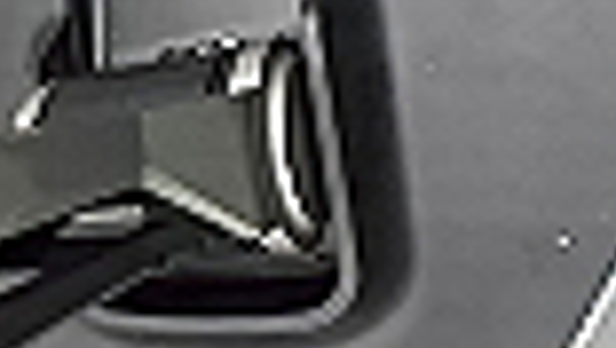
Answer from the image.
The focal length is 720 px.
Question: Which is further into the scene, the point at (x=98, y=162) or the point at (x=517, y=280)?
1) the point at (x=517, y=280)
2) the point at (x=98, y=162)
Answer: 1

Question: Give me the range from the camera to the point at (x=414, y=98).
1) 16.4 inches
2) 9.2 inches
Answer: 1

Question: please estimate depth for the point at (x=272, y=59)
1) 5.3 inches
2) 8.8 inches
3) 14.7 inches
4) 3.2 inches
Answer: 3

